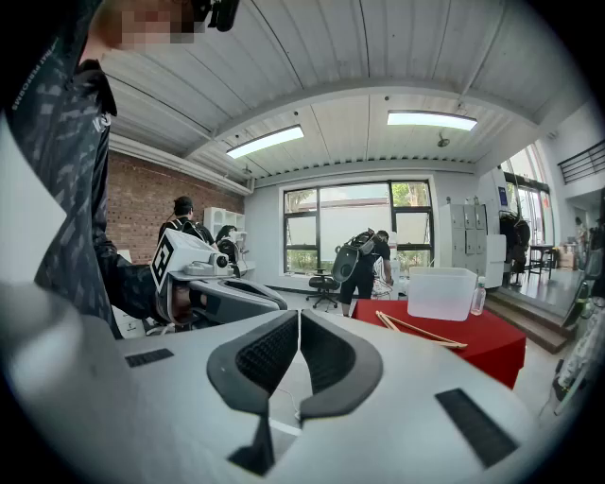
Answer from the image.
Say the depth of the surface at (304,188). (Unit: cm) 360.8cm
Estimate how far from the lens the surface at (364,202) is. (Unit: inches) 124.6in
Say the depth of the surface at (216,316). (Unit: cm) 11.7cm
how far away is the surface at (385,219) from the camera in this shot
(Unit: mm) 3002mm
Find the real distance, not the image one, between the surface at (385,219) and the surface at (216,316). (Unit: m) 3.543m
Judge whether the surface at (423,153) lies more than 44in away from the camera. yes
